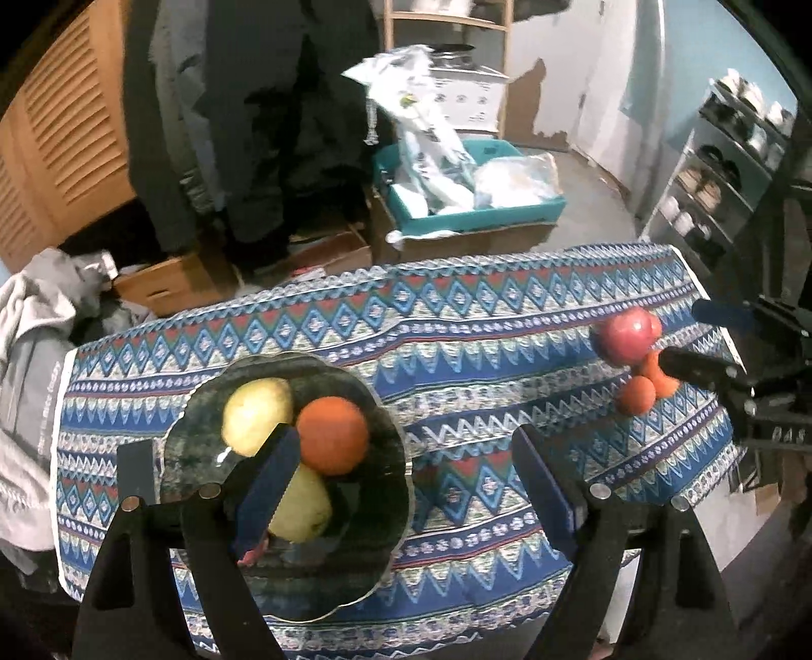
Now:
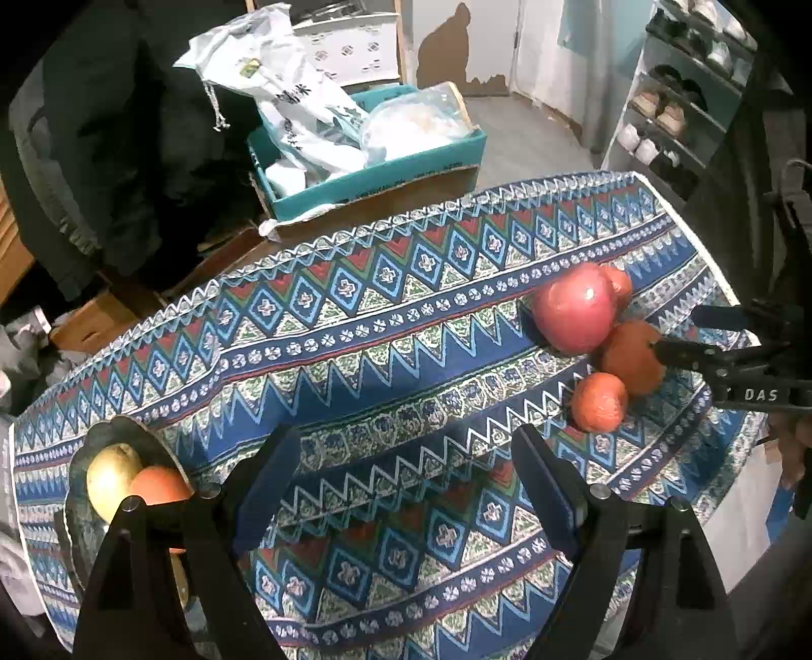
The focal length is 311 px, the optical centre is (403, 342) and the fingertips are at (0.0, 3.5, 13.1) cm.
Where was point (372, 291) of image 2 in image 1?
[502, 302]
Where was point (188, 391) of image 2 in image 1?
[350, 347]
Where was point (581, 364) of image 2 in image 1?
[625, 374]
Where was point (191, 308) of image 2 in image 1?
[355, 283]
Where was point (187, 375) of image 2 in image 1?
[349, 334]
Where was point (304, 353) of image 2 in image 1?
[462, 333]
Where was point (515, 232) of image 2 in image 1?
[590, 281]
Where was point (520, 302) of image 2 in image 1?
[590, 328]
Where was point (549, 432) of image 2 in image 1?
[606, 412]
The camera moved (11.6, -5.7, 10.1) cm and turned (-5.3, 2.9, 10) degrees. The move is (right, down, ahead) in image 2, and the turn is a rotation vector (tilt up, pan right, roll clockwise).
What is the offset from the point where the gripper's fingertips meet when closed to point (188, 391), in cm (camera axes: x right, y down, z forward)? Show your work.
Same point in image 1: (350, 347)
Lens distortion: too large to triangulate
Depth ≈ 22.4 cm
Right of the camera ≈ -19.0 cm
Down from the camera ≈ 4.4 cm
From the fingertips = (right, down, depth) - fingertips = (-19.0, 4.4, 22.4) - (0.0, 3.5, 13.1) = (-19.0, 0.9, 9.3) cm
Is that point where the fingertips would close? no
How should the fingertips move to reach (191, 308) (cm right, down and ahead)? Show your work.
Same point in image 1: (355, 283)
Lens distortion: too large to triangulate
Depth ≈ 24.9 cm
Right of the camera ≈ -20.6 cm
Down from the camera ≈ -3.2 cm
From the fingertips = (right, down, depth) - fingertips = (-20.6, -3.2, 24.9) - (0.0, 3.5, 13.1) = (-20.6, -6.7, 11.8) cm
Is that point where the fingertips would close? no
